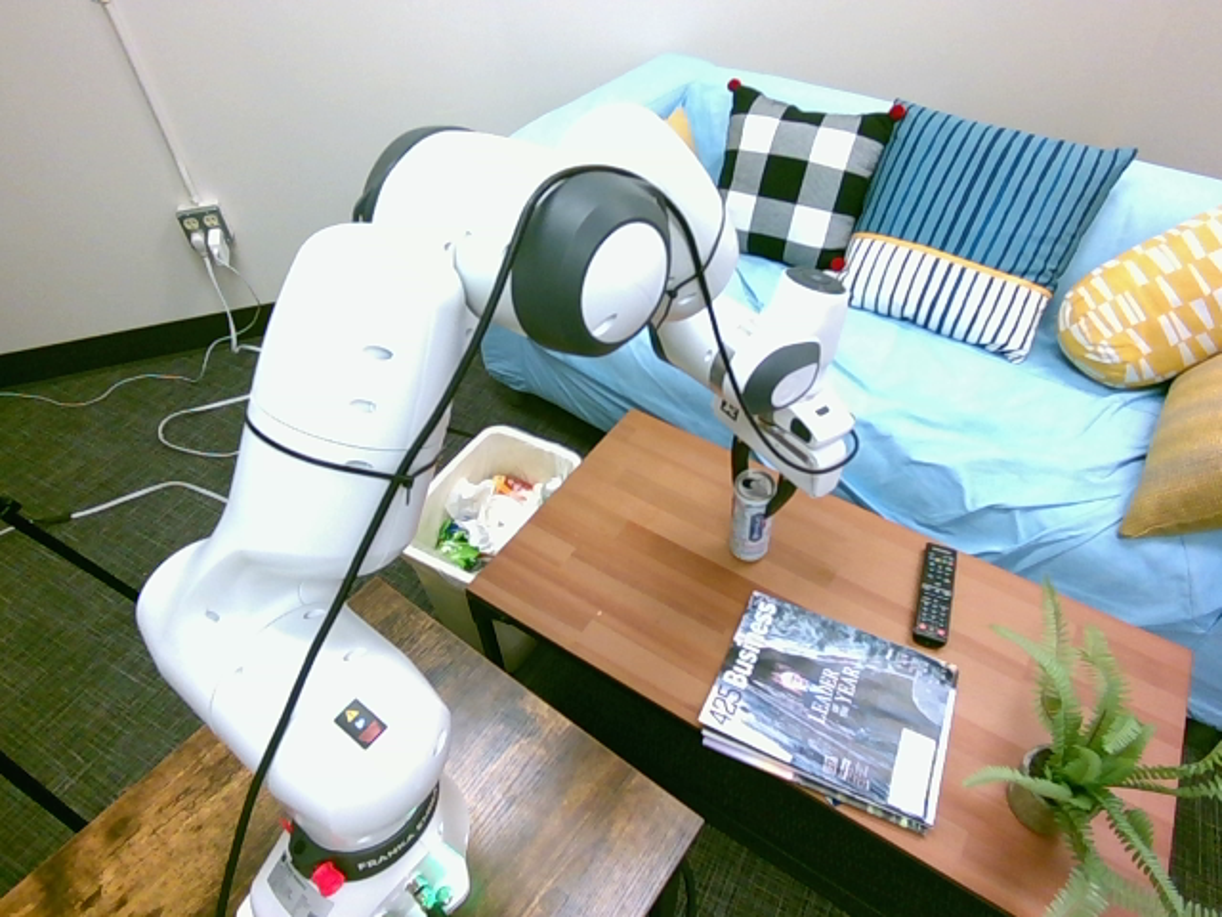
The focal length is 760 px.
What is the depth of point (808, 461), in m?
0.899
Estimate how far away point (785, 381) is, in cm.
77.9
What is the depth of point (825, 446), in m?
0.879
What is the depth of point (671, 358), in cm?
84.2
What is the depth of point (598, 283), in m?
0.403
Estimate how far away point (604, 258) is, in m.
0.400
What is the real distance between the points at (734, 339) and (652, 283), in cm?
37.7
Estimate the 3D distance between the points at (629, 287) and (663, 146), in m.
0.138
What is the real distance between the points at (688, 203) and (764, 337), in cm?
28.6
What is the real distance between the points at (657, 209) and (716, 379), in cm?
38.1
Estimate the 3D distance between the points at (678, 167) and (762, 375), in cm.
30.9
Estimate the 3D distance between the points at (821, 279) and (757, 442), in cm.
24.1
